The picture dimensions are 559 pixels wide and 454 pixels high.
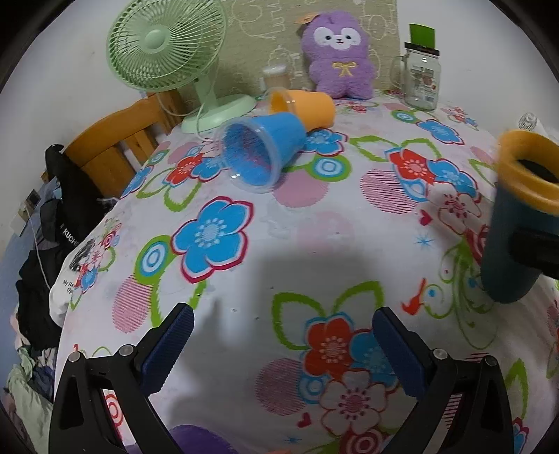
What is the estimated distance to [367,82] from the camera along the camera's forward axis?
1.014 feet

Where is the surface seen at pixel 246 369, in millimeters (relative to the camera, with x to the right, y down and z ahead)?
(-22, 81, 119)

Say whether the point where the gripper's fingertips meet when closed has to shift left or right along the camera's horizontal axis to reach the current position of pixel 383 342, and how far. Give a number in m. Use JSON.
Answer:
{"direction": "right", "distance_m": 0.052}

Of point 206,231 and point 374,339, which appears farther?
point 206,231

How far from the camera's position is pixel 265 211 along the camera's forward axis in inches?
7.67

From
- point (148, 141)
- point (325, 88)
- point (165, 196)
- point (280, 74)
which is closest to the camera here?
point (165, 196)

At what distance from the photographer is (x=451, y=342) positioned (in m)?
0.099

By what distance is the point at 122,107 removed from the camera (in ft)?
1.350

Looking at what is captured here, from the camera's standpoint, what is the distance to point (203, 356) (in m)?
0.128

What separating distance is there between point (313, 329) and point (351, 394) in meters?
0.050

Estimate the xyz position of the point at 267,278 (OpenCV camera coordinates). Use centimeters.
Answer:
(-1.0, 2.5, 15.6)

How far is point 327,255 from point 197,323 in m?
0.110

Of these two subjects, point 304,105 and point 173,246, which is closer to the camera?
point 173,246

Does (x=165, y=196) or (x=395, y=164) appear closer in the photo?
(x=395, y=164)

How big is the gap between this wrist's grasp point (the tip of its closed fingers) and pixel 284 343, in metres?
0.029

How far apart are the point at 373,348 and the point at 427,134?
0.308m

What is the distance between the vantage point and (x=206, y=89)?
34.0cm

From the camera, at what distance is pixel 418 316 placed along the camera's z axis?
0.117m

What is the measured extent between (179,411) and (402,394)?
14.8 centimetres

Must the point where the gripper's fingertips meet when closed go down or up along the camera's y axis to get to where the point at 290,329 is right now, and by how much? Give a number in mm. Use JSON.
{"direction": "down", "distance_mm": 21}

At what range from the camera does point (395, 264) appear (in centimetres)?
14.2

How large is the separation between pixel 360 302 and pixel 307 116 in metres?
0.217

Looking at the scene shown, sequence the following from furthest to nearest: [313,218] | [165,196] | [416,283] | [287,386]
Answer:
[165,196], [313,218], [416,283], [287,386]

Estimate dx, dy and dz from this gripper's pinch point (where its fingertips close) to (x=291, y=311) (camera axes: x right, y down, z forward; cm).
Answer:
(0.7, 1.0, 0.8)

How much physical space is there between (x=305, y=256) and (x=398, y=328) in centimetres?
9.0

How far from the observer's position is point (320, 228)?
173 mm

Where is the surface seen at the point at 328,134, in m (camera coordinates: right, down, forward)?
(0.064, -0.149, 0.261)
